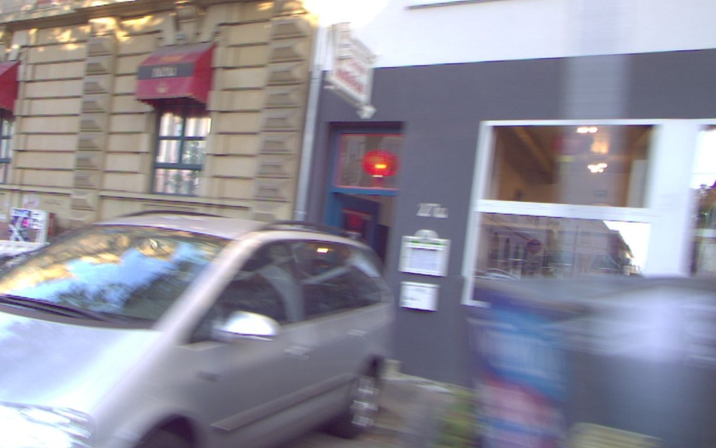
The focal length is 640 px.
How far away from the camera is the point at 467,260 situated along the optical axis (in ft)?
26.4

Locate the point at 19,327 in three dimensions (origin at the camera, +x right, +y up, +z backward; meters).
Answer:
(-1.63, -0.47, -2.86)

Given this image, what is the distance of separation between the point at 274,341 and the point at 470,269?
4.86 metres

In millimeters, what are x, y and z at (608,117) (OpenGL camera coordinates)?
(661, 268, -1850)

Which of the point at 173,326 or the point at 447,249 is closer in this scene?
the point at 173,326

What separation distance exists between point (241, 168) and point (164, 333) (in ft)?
21.8

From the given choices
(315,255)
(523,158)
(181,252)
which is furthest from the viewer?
(523,158)

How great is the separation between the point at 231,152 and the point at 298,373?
6.09 m

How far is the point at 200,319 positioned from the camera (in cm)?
324

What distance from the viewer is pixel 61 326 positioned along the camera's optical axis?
2.89 meters

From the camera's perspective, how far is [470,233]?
26.5ft

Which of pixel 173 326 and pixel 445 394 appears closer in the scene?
pixel 173 326

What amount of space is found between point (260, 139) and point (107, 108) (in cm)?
318

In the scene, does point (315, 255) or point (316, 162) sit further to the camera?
point (316, 162)

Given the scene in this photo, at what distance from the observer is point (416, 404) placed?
22.3 ft

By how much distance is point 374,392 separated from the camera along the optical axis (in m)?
5.62

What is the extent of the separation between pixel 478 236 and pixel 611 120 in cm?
635

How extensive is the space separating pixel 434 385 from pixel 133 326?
5.47 metres

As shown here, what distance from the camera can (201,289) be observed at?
3.33 metres

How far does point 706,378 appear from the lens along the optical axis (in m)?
1.63

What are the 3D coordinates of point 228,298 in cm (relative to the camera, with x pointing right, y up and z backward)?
(-71, -39, -342)

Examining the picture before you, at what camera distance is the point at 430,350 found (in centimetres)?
811

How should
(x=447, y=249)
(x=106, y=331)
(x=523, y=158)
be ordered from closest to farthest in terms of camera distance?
1. (x=106, y=331)
2. (x=447, y=249)
3. (x=523, y=158)
